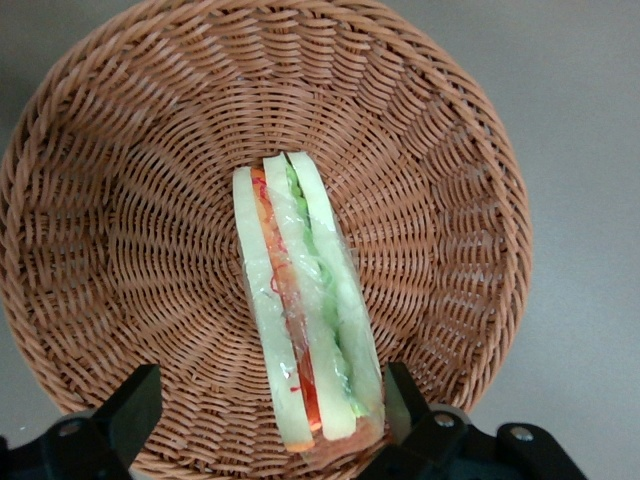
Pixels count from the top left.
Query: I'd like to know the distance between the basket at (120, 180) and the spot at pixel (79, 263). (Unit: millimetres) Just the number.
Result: 58
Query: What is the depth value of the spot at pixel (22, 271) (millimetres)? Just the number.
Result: 216
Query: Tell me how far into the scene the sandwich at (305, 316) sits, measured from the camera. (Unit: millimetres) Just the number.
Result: 186
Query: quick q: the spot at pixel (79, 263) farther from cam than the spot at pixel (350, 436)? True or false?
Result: True
